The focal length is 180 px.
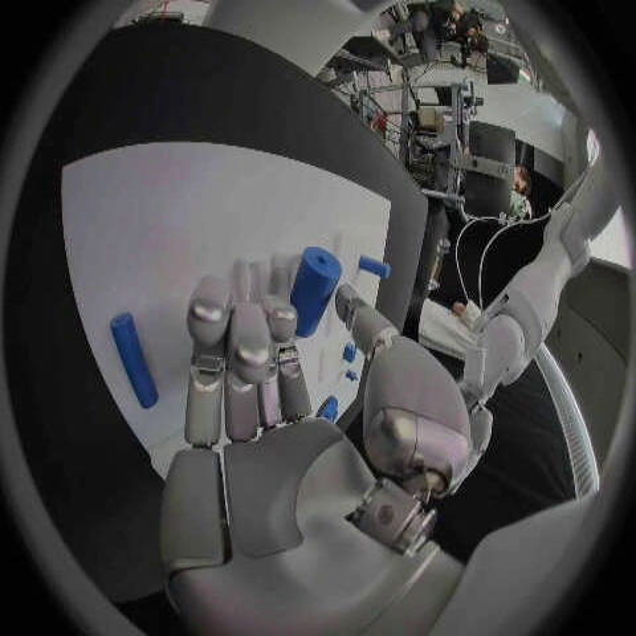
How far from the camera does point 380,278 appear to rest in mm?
326

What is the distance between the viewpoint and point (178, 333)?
0.317 ft

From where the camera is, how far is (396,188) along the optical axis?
0.276m

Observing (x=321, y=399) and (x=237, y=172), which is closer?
(x=237, y=172)

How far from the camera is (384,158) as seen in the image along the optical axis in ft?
0.716

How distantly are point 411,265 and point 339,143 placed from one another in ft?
1.458

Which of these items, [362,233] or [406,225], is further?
[406,225]

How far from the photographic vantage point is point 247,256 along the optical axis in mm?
119

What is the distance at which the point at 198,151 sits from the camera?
73 mm

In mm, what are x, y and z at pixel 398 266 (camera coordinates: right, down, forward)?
(201, -97, 390)

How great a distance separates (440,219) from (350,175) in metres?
1.372

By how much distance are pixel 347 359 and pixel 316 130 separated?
24.3 cm

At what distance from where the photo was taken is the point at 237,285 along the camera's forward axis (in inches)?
4.76

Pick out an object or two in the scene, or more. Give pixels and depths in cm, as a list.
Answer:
- blue cylinder (314, 289): 13.2 cm

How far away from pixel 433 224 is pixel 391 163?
114.6 cm

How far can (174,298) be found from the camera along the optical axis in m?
0.089

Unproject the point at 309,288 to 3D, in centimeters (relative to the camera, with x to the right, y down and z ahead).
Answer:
(-0.4, -1.8, 13.3)
